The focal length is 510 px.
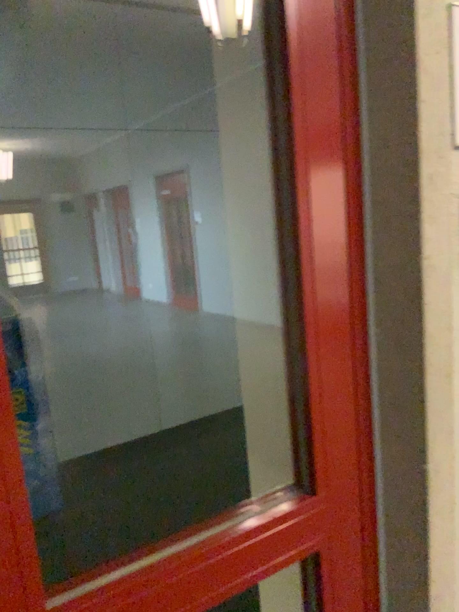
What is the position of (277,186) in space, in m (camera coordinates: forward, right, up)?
(0.77, 0.07, 0.17)

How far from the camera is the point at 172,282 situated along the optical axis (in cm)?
359

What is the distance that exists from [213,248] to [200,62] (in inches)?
51.2

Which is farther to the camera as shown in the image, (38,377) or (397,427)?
(38,377)

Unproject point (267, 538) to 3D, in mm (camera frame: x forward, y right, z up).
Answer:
(741, 57, -346)

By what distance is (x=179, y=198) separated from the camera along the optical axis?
3.56 m

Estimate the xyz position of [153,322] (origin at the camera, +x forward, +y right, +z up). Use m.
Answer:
(3.55, -0.52, -0.16)

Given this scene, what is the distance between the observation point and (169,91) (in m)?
3.46

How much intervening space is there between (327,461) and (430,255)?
36cm

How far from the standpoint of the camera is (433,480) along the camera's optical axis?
0.83 meters

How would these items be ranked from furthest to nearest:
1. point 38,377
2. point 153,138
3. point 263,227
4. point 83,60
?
point 153,138 > point 83,60 > point 38,377 > point 263,227

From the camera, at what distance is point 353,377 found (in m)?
0.79

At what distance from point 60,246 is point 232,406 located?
5.74 feet

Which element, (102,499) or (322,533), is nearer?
(322,533)

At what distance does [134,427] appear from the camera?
3.56m

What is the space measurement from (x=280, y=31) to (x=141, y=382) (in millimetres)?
3056

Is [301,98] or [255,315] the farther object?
[255,315]

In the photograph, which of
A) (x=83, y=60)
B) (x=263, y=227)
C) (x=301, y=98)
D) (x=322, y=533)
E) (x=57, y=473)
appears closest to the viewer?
(x=301, y=98)

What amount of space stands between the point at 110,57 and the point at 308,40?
2917 mm

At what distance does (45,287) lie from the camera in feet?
10.3

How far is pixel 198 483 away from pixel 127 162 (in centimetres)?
207

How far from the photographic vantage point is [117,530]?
8.46 ft

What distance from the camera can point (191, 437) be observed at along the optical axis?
3.63 m
